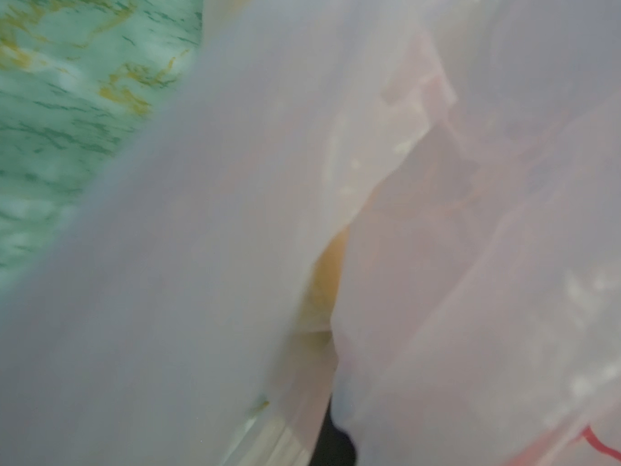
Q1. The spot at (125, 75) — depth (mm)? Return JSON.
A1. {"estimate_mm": 121}

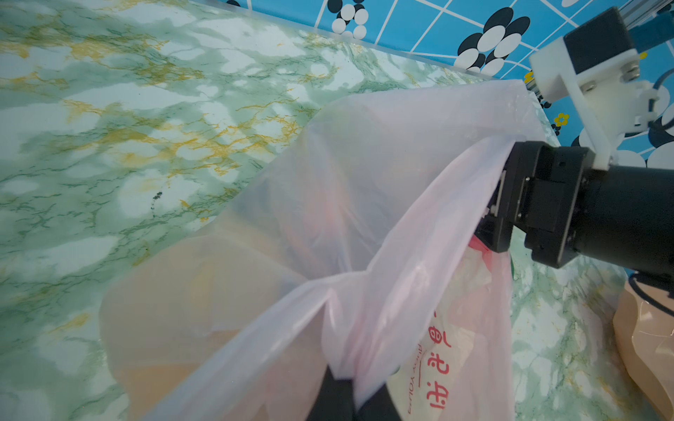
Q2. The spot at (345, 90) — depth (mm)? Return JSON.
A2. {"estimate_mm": 355}

